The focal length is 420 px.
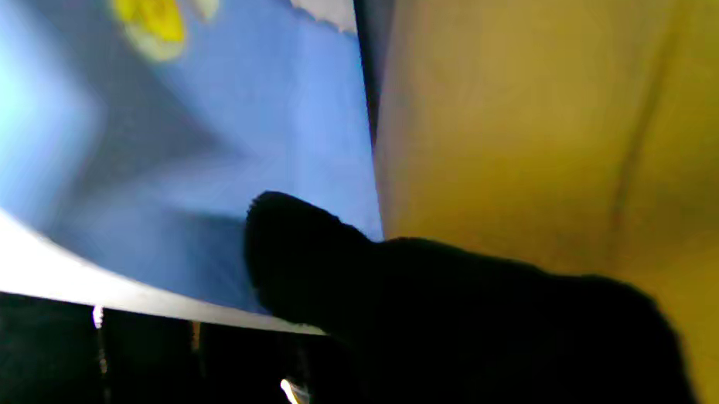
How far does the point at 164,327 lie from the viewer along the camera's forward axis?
0.306 feet

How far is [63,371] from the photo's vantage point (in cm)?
7.9

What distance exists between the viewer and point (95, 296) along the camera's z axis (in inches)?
3.30

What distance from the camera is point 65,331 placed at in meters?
0.08

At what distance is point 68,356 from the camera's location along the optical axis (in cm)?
8.1

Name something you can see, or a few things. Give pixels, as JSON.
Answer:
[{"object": "blue book", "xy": [200, 144]}]
